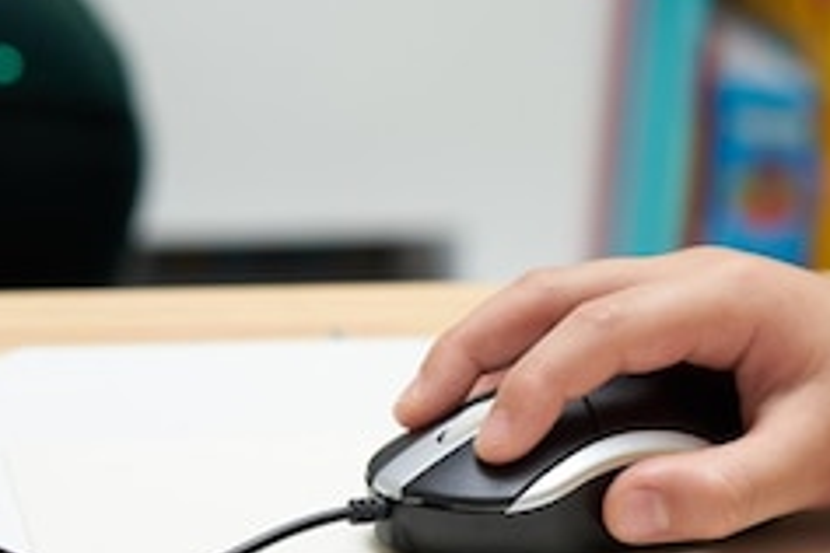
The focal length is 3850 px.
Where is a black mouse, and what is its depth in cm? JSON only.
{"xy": [544, 474], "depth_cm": 89.6}
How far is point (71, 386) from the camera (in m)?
1.04
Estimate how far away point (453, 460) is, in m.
0.91
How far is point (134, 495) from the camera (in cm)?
95.1
